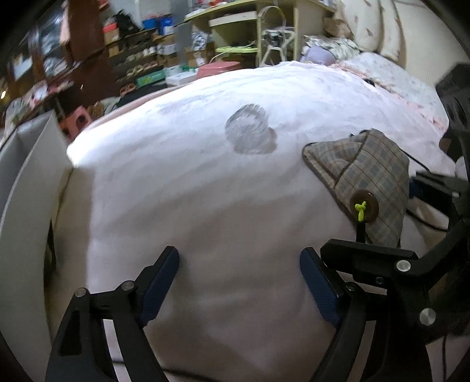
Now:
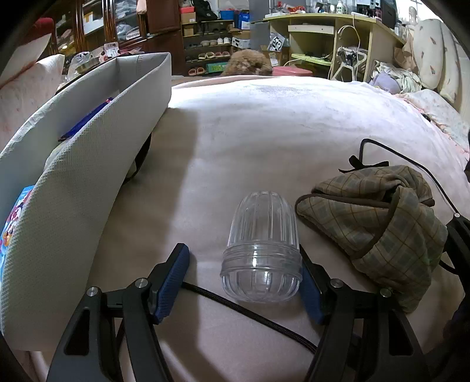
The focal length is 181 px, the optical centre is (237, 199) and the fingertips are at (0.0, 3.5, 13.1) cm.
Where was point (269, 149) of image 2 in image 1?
[165, 202]
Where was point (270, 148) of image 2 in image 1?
[166, 200]
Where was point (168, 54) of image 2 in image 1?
[49, 118]
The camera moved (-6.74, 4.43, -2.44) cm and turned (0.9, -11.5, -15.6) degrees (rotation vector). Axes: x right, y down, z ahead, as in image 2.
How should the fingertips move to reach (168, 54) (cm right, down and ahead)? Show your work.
In image 1: (49, 118)
Lens distortion: too large to triangulate
Depth by eye ≈ 16.7 cm
Right of the camera ≈ -9.1 cm
Down from the camera ≈ -19.0 cm
Offset = (right, down, depth) - fingertips = (-9.1, -19.0, 16.7) - (0.0, 3.5, 13.1) = (-9.1, -22.5, 3.6) cm
Would closing now pinch that exact spot? no
